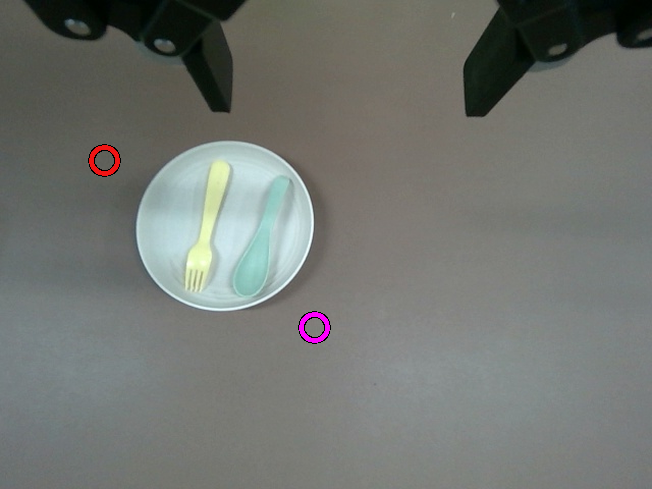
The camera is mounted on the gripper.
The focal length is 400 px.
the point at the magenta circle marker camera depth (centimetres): 44.8
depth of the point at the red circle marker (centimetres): 48.0
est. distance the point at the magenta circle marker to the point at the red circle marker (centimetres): 32.6
